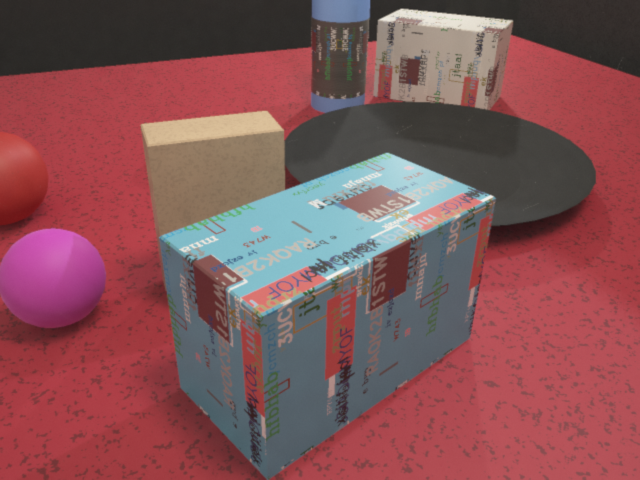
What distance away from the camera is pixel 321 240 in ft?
0.754

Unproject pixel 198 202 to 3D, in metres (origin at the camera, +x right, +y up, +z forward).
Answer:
(-0.059, 0.018, 0.297)

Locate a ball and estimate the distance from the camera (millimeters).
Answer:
(52, 278), 280 millimeters

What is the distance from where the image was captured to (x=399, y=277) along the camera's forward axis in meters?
0.237

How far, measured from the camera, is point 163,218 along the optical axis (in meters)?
0.295

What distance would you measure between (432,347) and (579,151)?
0.264m

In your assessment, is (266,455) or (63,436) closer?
(266,455)

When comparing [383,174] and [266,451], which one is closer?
[266,451]

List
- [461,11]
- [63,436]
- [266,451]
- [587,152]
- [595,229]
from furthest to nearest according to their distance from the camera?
[461,11], [587,152], [595,229], [63,436], [266,451]

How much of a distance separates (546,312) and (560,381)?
2.07 inches

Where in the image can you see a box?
[441, 58]

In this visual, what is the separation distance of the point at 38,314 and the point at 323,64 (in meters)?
0.370

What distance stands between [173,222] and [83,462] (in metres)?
0.114

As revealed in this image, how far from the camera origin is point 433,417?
260mm

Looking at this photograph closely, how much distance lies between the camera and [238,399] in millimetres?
226

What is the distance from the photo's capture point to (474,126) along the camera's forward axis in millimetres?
530

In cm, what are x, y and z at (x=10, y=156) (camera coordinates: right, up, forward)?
(-18.7, 5.1, 36.8)

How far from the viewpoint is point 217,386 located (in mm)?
238

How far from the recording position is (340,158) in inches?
18.91
